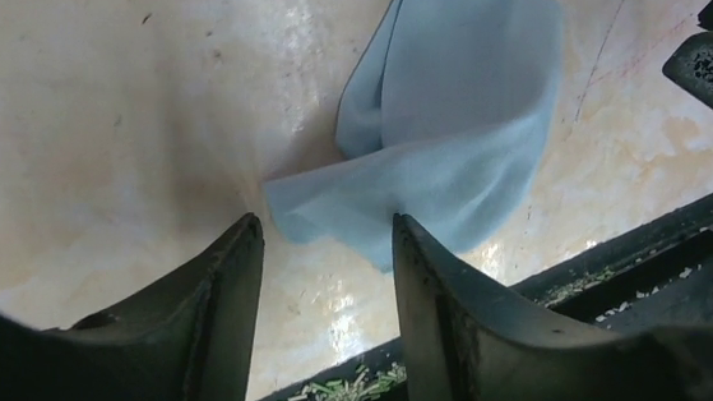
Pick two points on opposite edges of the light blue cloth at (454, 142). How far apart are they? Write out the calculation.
Physical size ≈ 7.1 cm
Opposite edges: (354, 73), (527, 192)
Size in the image = √((527 - 354)² + (192 - 73)²) = 210 px
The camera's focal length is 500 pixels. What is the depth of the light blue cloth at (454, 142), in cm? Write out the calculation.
Distance from the camera = focal length × physical size / size in the image = 500 × 7.1 / 210 = 16.9 cm
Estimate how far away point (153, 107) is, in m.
0.131
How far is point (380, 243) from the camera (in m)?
0.165
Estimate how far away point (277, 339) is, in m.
0.170
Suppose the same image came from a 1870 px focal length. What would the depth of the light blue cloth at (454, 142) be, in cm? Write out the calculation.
Distance from the camera = focal length × physical size / size in the image = 1870 × 7.1 / 210 = 63.2 cm
